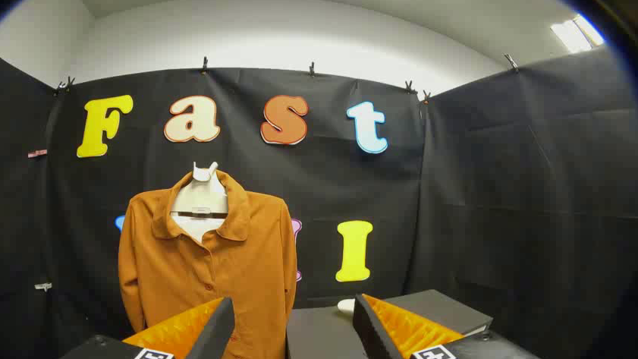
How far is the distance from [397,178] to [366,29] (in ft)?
3.56

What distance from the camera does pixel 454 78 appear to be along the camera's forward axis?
1.39 m

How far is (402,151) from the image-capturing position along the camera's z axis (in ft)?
3.63

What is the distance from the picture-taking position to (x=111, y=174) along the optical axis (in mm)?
733

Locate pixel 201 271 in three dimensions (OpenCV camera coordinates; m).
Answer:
(-0.249, 0.223, 0.453)

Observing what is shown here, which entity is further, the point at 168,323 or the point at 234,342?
the point at 234,342

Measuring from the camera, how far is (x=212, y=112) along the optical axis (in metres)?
0.91

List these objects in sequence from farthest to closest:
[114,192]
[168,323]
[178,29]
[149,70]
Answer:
[178,29], [149,70], [114,192], [168,323]

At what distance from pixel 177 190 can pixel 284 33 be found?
1131 millimetres

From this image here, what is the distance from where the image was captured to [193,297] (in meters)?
0.44

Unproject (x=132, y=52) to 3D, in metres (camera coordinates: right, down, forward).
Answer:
(-0.958, -0.816, 0.870)

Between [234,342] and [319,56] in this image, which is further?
[319,56]

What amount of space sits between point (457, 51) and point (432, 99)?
0.96m

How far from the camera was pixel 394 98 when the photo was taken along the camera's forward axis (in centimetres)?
115.8

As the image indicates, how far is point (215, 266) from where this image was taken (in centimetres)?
46.7

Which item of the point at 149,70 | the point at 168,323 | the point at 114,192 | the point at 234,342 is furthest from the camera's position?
the point at 149,70

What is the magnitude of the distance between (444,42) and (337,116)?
4.680 feet

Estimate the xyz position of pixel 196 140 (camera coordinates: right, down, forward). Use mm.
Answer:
(-470, -184, 875)

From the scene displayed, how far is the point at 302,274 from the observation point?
0.91 metres

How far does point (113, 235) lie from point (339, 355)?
35.93 inches

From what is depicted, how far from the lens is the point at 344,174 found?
102.7cm

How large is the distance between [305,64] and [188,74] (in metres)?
0.55

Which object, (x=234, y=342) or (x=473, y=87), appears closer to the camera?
(x=234, y=342)
